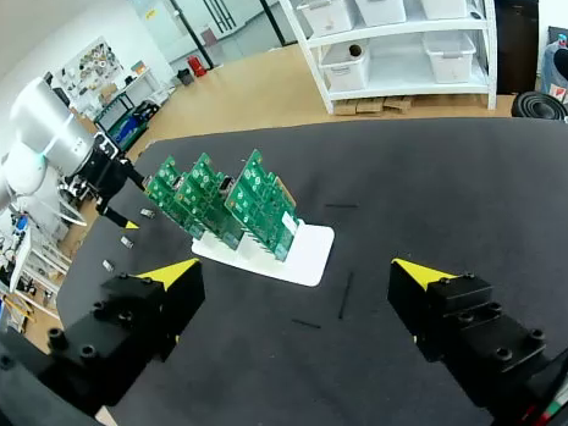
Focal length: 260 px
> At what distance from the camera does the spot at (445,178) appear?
Around 0.285 m.
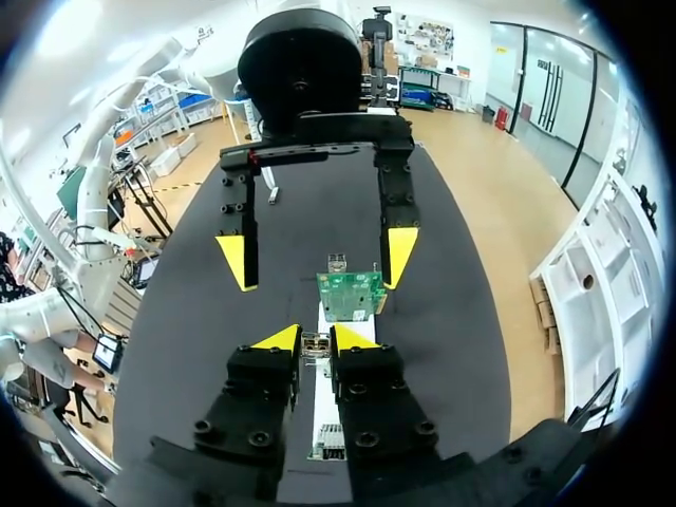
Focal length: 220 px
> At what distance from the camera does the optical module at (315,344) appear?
Around 0.109 m.
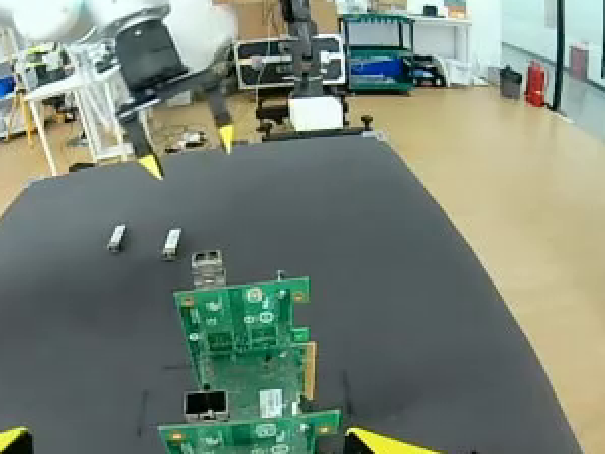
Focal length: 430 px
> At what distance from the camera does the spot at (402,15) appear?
Around 3.624 m.
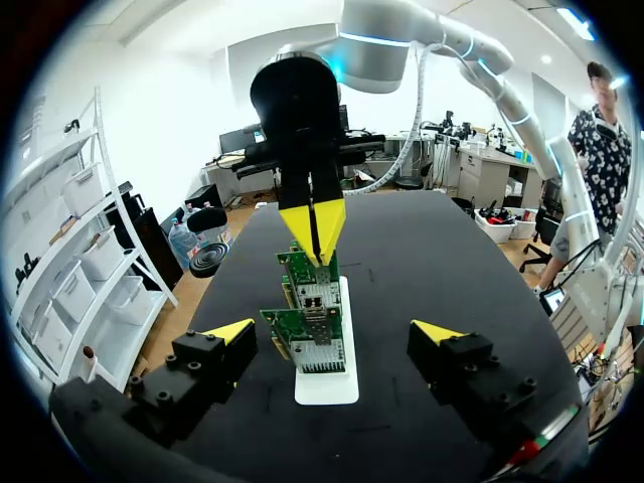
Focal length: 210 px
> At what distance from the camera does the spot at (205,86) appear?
Around 1.990 m.
